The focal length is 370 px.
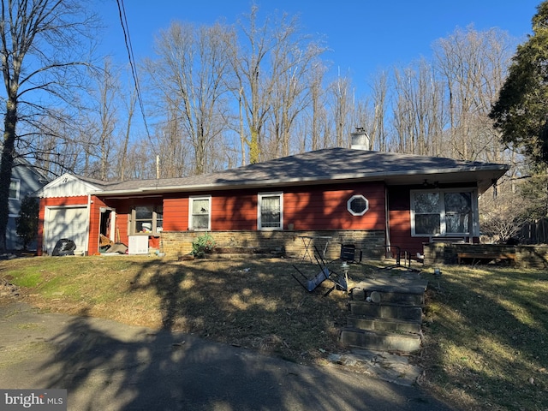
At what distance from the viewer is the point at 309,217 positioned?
1224cm

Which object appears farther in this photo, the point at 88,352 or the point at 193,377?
the point at 88,352

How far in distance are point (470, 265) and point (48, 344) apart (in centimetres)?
898

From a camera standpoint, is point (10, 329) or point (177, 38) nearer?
point (10, 329)

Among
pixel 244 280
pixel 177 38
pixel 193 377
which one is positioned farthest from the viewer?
pixel 177 38

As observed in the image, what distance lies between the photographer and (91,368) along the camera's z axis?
4.45m

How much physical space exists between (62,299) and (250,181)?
655 centimetres

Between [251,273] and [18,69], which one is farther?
[18,69]

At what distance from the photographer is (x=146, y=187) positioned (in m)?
14.4

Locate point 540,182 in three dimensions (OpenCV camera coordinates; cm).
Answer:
(1374, -117, 1911)

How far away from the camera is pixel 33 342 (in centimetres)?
546

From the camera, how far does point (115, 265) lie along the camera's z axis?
33.0 ft

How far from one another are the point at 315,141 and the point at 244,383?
30.4 meters

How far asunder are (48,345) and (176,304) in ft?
7.09

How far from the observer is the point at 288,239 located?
1233 centimetres

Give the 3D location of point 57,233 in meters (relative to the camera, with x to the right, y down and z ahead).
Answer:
(-9.59, 1.23, 16.45)

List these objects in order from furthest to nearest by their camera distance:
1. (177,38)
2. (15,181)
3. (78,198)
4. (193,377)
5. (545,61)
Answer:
(177,38), (15,181), (78,198), (545,61), (193,377)

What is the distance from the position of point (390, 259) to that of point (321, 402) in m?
8.65

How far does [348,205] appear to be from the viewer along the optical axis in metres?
11.8

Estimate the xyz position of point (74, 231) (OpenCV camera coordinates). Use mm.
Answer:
(-8745, 1142, 16219)

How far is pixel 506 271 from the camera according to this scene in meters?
8.20

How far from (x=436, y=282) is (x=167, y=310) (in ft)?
16.8

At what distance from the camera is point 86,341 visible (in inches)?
219
